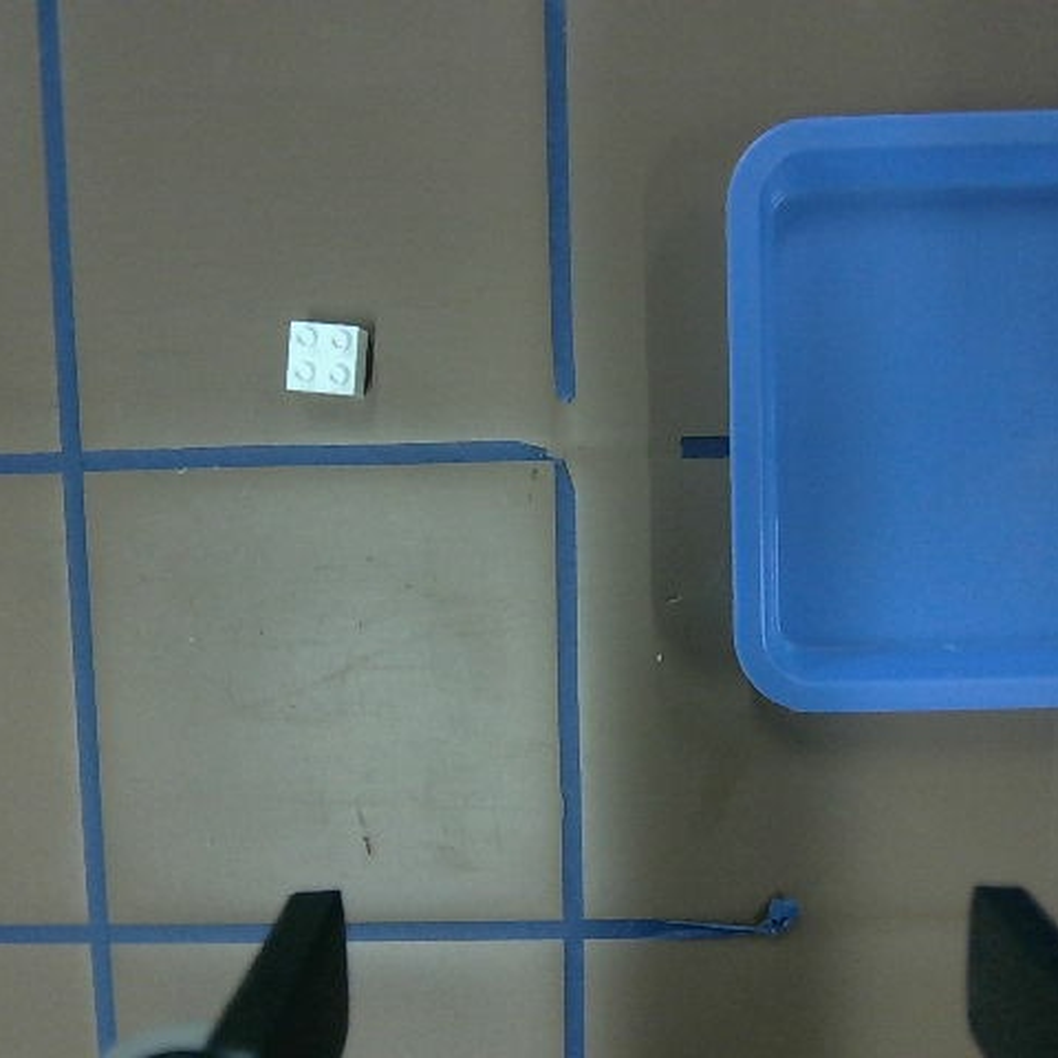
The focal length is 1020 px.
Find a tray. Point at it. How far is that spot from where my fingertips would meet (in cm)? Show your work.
Where the fingertips would meet: at (662, 899), depth ≈ 16.0 cm
Tray: at (1006, 320), depth ≈ 48.2 cm
Forward = object depth - fingertip depth = 48.2 - 16.0 = 32.2 cm
Right of the fingertips ≈ 18.7 cm
Down from the fingertips ≈ -15.8 cm
Straight-line distance = sqrt(forward^2 + right^2 + down^2) = sqrt(32.2^2 + 18.7^2 + (-15.8)^2) = 40.4 cm
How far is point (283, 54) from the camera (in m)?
0.48
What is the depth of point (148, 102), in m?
0.49
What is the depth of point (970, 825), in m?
0.50
